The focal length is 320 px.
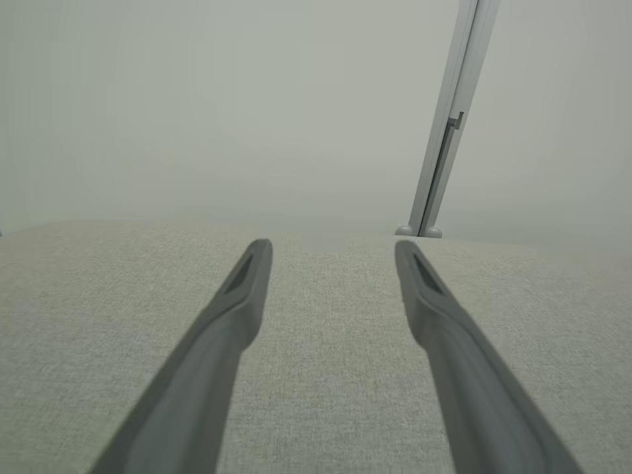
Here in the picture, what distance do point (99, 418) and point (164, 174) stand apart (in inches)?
23.46

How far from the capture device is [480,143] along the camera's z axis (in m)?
0.65

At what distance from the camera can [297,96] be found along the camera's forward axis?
0.62 m

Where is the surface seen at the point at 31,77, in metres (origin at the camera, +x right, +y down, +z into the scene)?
(-0.546, -0.306, 0.622)

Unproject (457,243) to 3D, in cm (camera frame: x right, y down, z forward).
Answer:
(19.9, 0.9, 43.7)

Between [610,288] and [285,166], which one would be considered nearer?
[610,288]

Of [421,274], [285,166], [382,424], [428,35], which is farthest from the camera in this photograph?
[285,166]

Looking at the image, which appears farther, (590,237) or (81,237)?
(590,237)

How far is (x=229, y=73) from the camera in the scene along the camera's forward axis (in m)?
0.60

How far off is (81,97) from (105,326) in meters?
0.58

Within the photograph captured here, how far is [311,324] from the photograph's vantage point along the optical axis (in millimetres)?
274

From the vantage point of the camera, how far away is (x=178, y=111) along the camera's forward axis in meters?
0.64

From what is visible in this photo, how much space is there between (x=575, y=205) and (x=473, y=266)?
546 mm

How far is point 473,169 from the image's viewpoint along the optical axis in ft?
2.21

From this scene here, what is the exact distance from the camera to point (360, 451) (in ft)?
0.62

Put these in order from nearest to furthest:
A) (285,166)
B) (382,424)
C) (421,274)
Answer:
(421,274), (382,424), (285,166)

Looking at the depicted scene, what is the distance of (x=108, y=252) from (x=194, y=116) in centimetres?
38.0

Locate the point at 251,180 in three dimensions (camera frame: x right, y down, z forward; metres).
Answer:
(-0.140, -0.124, 0.708)

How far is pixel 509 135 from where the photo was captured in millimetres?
632

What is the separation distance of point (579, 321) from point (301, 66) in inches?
22.72

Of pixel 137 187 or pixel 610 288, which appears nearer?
pixel 610 288

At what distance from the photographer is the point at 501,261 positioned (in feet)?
1.28

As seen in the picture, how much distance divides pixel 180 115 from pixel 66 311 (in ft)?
1.57
